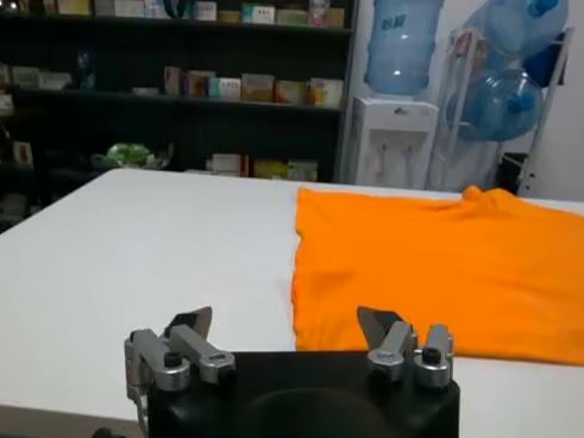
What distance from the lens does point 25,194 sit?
6.581 feet

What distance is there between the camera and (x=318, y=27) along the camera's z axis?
5.324 ft

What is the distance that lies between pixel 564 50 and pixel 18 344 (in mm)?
1880

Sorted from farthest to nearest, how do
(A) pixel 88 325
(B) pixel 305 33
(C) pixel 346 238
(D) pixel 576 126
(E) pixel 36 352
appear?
1. (D) pixel 576 126
2. (B) pixel 305 33
3. (C) pixel 346 238
4. (A) pixel 88 325
5. (E) pixel 36 352

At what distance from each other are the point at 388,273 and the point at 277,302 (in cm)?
15.3

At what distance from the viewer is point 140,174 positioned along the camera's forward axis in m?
0.789

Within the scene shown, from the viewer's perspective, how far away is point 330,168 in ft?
6.554

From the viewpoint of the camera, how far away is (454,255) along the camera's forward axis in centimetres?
54.9

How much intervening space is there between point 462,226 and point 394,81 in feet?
3.722

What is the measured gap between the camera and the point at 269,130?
76.40 inches

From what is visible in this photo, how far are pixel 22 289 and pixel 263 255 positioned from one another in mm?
277

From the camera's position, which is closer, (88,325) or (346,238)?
(88,325)

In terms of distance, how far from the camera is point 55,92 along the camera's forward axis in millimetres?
1663

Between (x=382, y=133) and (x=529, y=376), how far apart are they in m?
1.358

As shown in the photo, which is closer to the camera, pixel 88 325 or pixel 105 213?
pixel 88 325

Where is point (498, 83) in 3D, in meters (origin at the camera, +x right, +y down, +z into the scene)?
(0.805, -0.526, 1.583)

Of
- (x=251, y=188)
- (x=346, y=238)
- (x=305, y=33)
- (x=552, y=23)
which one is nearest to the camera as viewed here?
(x=346, y=238)

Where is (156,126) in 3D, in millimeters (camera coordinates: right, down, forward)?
(-682, -461, 1932)

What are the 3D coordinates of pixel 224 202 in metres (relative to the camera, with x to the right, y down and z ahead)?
(-0.119, -0.028, 0.676)

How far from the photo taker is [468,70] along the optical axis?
156.5cm

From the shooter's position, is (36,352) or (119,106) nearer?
(36,352)

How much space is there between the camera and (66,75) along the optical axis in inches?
69.26

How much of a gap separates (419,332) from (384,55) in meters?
1.447
